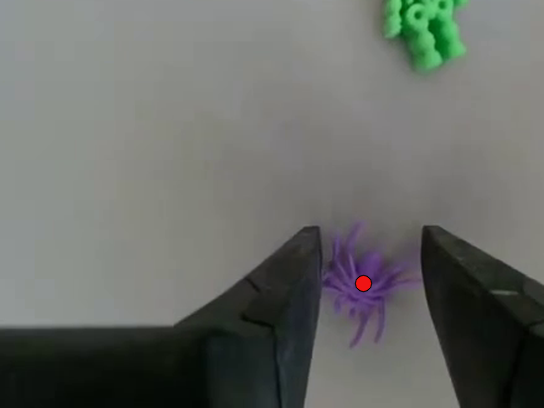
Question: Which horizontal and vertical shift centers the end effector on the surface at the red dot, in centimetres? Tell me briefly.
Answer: That's 0.1 cm left and 1.0 cm down.

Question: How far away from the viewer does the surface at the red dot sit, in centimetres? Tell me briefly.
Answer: About 11.5 cm.

